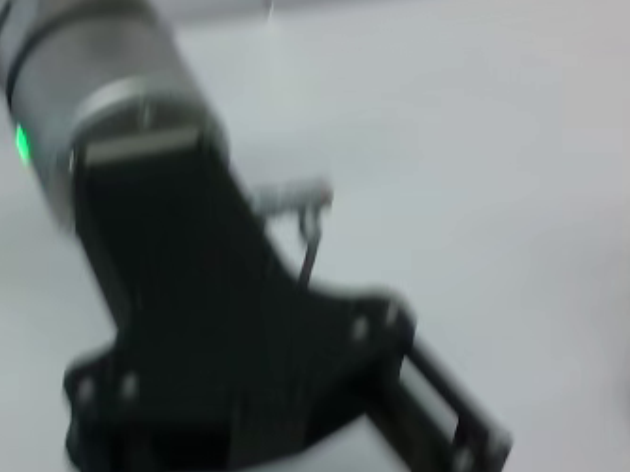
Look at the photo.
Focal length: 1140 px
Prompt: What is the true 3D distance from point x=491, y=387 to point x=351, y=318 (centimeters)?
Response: 16.4 centimeters.

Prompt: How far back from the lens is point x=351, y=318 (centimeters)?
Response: 28.0 centimeters.

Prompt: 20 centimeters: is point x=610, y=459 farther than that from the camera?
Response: Yes.

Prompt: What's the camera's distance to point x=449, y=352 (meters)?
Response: 0.448 meters.

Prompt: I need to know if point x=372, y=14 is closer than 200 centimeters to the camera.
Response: Yes.

